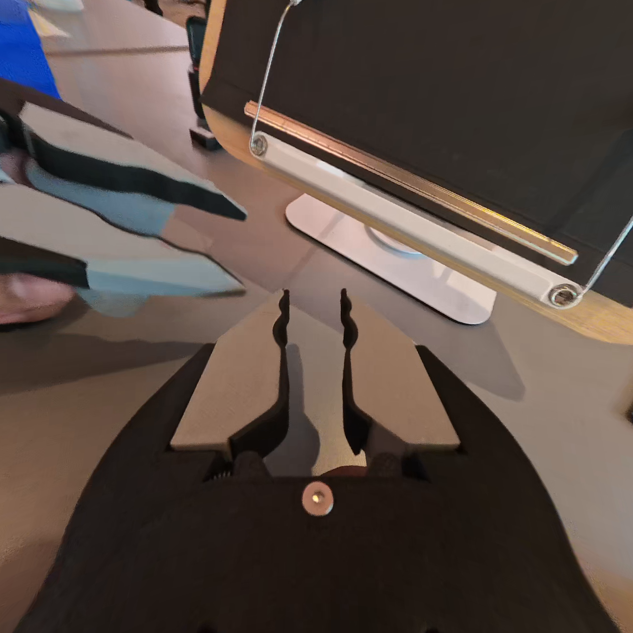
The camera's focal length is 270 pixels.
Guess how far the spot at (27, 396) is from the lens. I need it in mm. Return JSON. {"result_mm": 149}
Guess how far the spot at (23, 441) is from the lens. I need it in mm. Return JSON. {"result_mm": 138}
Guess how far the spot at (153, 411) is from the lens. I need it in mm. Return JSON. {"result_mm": 70}
